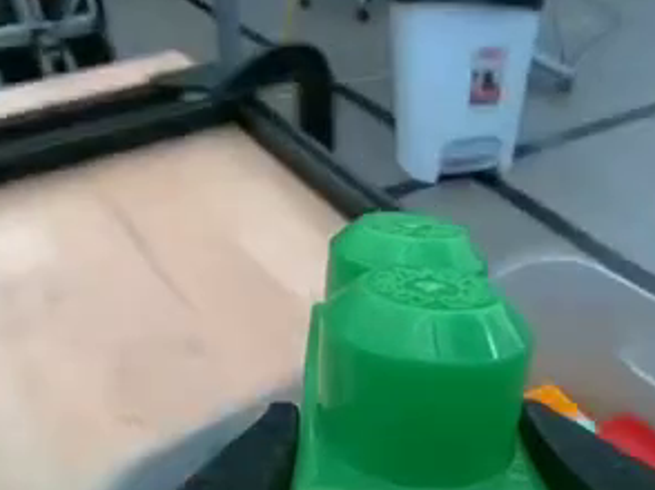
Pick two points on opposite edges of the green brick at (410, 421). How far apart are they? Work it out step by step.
Actual span ≈ 2.8 cm
Edges: (300, 417), (518, 426)
Apparent span = √((518 - 300)² + (426 - 417)²) = 218 px
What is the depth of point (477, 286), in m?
0.093
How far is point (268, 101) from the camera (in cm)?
55.4
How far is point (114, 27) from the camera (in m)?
3.199
